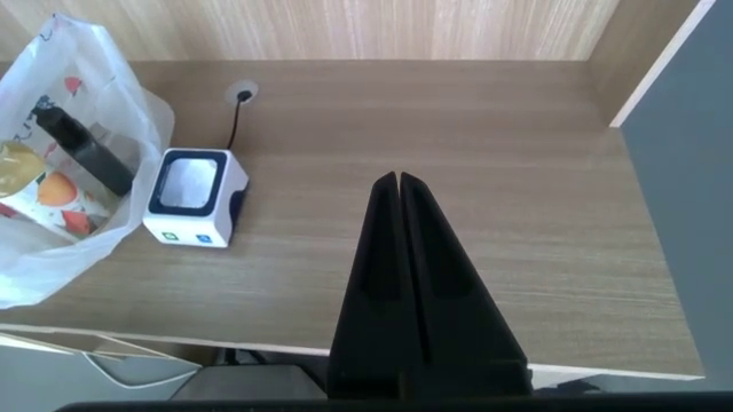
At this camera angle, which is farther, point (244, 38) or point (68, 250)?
point (244, 38)

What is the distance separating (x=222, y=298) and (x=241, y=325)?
1.68 inches

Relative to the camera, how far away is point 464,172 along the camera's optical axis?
0.51m

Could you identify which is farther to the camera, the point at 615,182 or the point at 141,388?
the point at 141,388

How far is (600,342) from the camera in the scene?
0.39 m

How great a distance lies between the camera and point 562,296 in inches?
16.43

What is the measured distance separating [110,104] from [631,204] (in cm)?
72.5

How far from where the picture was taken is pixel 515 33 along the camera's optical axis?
1.876 ft

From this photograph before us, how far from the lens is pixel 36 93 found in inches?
17.88

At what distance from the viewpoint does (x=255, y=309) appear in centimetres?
43.3

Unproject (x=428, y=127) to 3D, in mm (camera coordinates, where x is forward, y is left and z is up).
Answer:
(557, -96, 114)

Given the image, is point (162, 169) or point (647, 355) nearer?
point (647, 355)

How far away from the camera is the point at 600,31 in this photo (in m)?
0.55

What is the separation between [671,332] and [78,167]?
71.4 cm

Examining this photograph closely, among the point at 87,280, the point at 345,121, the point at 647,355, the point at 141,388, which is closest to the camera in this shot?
the point at 647,355

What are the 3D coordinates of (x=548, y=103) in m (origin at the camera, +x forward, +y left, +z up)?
(0.564, -0.278, 0.153)

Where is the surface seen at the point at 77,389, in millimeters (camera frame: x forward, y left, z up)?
(1079, 832, -539)

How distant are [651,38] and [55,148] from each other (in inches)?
29.09

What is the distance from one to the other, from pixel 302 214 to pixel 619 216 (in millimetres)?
399

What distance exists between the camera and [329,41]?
0.61 metres

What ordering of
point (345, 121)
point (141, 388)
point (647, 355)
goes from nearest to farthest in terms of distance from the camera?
point (647, 355) → point (345, 121) → point (141, 388)

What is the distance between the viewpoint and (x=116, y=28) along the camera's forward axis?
0.62 metres

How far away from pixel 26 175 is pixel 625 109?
2.378ft
